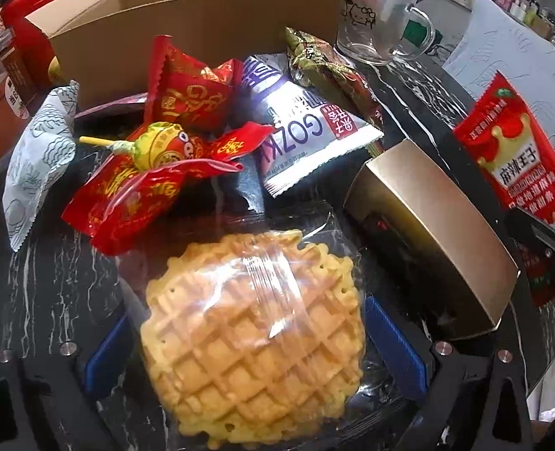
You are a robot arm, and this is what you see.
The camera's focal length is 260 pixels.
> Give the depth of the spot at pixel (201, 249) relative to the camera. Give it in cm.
9.3
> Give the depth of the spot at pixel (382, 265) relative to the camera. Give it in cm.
12.0
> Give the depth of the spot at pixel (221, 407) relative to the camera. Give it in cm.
6.2
